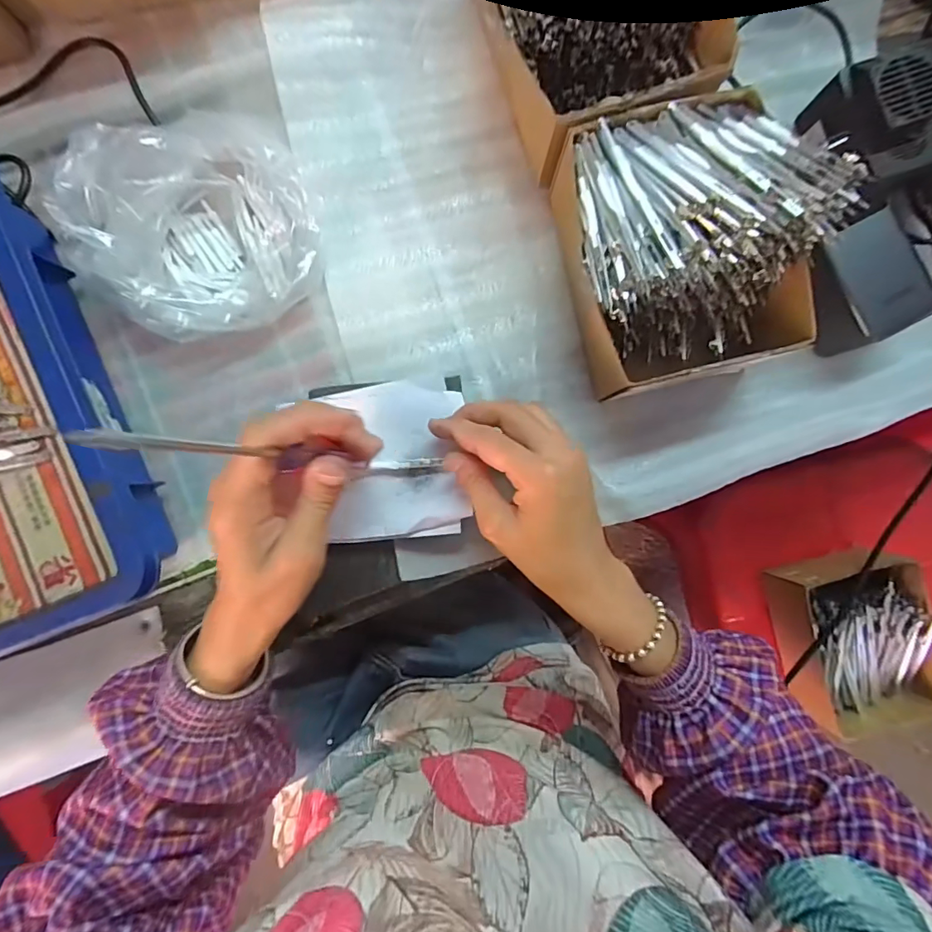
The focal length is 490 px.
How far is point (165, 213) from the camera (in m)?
0.29
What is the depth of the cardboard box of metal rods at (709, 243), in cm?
30.7
